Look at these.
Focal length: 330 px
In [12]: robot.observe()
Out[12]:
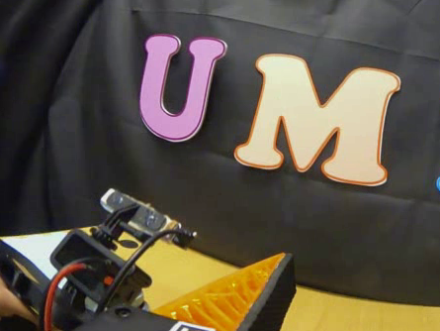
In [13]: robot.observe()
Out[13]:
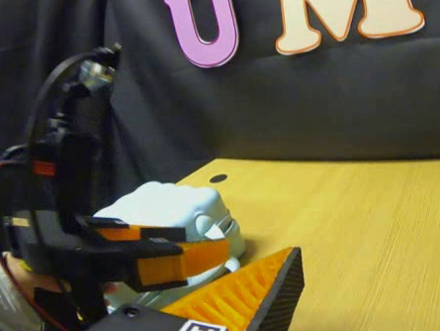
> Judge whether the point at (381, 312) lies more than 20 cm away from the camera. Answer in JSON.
{"value": true}
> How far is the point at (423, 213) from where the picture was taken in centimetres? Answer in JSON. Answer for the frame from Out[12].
{"value_cm": 61.8}
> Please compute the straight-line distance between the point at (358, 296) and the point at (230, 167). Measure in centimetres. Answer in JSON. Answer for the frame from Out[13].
{"value_cm": 67.3}
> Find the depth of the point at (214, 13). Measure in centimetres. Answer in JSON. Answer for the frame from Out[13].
{"value_cm": 84.2}
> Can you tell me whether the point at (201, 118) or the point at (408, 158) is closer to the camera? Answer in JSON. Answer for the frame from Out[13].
{"value": "point at (408, 158)"}
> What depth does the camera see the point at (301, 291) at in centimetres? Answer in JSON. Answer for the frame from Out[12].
{"value_cm": 76.9}
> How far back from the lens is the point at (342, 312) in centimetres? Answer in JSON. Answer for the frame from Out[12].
{"value_cm": 66.6}
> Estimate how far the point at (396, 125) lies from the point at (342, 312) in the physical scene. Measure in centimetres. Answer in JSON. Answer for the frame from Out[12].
{"value_cm": 54.8}
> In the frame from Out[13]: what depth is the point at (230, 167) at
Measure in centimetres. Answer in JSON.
{"value_cm": 102.7}
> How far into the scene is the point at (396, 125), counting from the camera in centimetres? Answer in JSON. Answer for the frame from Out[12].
{"value_cm": 64.9}
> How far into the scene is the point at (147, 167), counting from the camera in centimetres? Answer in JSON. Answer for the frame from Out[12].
{"value_cm": 96.2}
